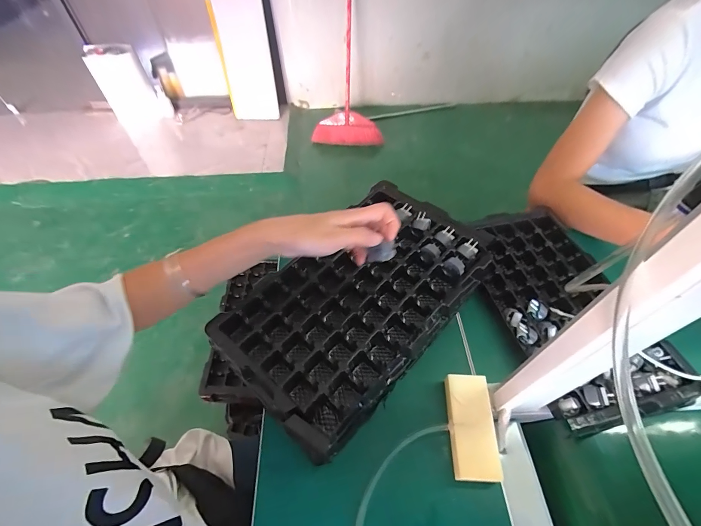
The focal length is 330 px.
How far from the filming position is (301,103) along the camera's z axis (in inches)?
103.00

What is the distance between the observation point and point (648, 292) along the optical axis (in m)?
0.21

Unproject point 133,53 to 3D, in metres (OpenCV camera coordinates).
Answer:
(-1.403, -1.345, 2.160)

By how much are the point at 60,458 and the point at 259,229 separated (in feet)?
0.76

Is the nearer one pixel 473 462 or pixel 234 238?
pixel 234 238

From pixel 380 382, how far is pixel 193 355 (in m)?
1.18

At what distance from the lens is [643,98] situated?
57.8 centimetres

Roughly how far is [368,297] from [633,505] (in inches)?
16.91

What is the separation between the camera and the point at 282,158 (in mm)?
2129

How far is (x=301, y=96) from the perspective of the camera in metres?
2.53

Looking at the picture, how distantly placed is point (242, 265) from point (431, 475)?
1.118 ft

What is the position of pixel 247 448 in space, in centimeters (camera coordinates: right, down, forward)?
(-16.6, 29.8, 52.1)

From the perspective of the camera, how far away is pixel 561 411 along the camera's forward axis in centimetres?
42.5

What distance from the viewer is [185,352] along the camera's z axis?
132.9cm

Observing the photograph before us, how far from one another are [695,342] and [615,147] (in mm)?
392

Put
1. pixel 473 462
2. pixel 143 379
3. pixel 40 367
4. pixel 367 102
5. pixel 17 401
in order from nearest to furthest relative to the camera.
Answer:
1. pixel 17 401
2. pixel 40 367
3. pixel 473 462
4. pixel 143 379
5. pixel 367 102

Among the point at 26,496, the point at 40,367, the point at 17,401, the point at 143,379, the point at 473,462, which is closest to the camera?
the point at 26,496

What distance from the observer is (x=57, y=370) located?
281 millimetres

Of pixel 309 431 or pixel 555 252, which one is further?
pixel 555 252

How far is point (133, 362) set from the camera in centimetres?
130.5

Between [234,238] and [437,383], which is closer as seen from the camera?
[234,238]

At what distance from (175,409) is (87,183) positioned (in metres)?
1.58

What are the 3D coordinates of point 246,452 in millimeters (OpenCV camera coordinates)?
(-166, 302, 514)
